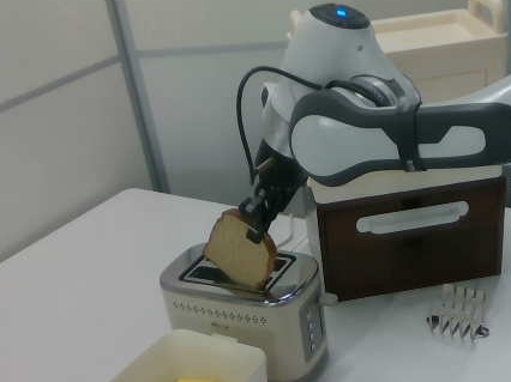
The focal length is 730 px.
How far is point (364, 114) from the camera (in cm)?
73.6
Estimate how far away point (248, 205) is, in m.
0.960
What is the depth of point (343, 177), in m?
0.776
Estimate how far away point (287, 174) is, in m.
0.935
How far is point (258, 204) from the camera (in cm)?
96.6
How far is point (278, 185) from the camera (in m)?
0.949
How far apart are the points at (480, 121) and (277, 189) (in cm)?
36.5
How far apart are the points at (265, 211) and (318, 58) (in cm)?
25.6
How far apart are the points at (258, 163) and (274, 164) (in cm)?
3.0
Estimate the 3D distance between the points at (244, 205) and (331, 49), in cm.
24.7
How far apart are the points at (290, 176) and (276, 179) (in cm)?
1.9
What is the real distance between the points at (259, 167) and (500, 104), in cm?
37.1
